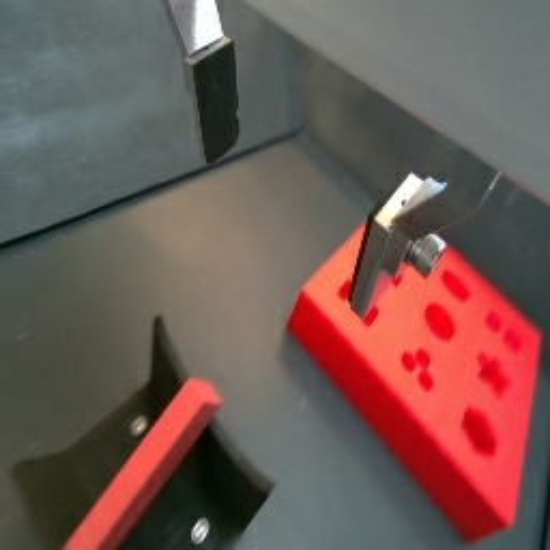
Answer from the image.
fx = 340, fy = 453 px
How much distance separates the camera from point (325,211) in millimetres? -> about 503 mm
Looking at this photo, what's the depth of point (484,525) in millimetres? -> about 285 mm
Quick one: how much further out is point (310,112) than point (69,327) in millimetres? -> about 296 mm
From where this photo was taken, how far away is point (338,430) in millimetres? -> about 324 mm
how far is it point (484,525) to point (310,112)
(Unit: millimetres) -> about 499 mm
Range to point (282,458) in millimetres? -> about 294 mm
Depth to point (334,263), please. (Unit: millimetres) -> about 370 mm
